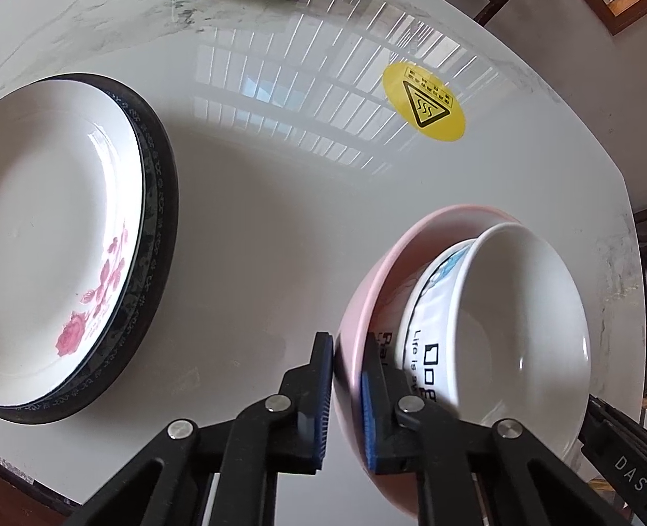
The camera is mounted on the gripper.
**How far does the spot at <185, 119> lie from the point of view of this shot (centimetres)?**
around 17.8 cm

**Tell me how far it is between the spot at <521, 414> and the spot at <359, 316>. Report lengths in centimetres.**
around 11.6 cm

**how far apart the spot at <518, 247> and the spot at <287, 223>
Report lengths in centimetres.**
around 12.8 cm

**How far from the camera would you say the spot at <518, 247> is (centimetres)?**
around 12.9 cm

**Quick one: depth of the spot at <495, 328> (centimetres)?**
around 15.3 cm

**Who's farther from the camera here, the spot at <521, 414> or the spot at <359, 316>?**
the spot at <521, 414>

**Does the spot at <287, 223> sit beyond the 40 cm mark from the camera? True or false?**
false

